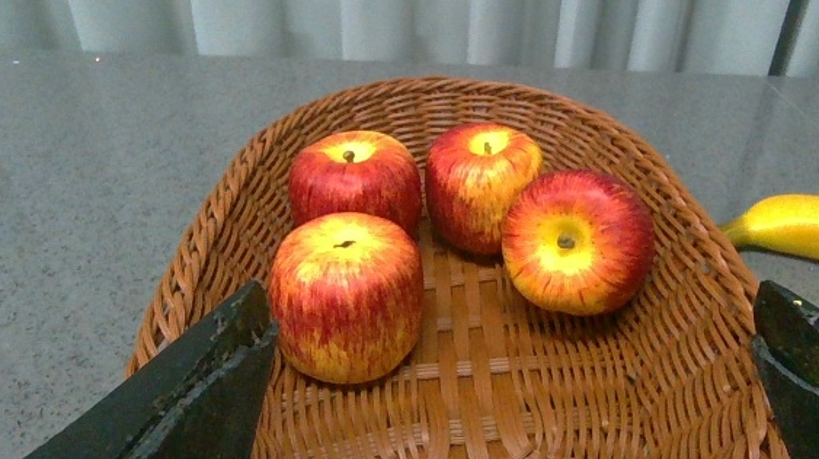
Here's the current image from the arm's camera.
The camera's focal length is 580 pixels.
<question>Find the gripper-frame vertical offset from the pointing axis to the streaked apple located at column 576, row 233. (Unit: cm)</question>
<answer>8.6 centimetres down</answer>
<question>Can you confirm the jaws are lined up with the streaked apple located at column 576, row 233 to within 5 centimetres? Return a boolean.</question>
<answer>False</answer>
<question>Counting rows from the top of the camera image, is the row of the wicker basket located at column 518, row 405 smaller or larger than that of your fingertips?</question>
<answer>Larger</answer>
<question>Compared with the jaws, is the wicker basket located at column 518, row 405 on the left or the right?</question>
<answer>Right</answer>
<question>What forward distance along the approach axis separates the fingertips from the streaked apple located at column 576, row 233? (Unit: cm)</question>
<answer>~13.4 centimetres</answer>
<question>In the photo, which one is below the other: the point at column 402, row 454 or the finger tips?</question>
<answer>The point at column 402, row 454</answer>
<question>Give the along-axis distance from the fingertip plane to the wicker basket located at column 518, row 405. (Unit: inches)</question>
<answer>~3.5 inches</answer>
